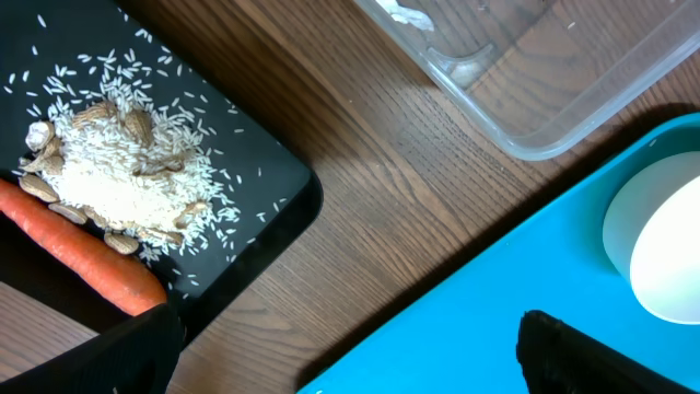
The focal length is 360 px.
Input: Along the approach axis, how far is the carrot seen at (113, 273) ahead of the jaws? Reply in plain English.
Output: The along-axis distance from the fingertips to the carrot seen at (113, 273) works out to 4.8 in.
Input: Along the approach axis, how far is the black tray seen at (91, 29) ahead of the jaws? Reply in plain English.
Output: The along-axis distance from the fingertips to the black tray seen at (91, 29) works out to 5.9 in.
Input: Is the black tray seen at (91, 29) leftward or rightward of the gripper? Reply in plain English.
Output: To line up with the black tray seen at (91, 29), the gripper must shift left.
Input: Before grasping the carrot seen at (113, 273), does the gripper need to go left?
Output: Yes
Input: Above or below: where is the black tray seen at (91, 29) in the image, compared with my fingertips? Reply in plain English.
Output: In the image, the black tray seen at (91, 29) is above the fingertips.
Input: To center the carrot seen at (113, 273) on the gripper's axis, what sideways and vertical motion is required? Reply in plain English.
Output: The sideways and vertical offset from the gripper's axis to the carrot seen at (113, 273) is 6.4 in to the left and 3.1 in down.
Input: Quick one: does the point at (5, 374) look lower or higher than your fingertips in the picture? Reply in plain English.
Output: The point at (5, 374) is lower in the picture.
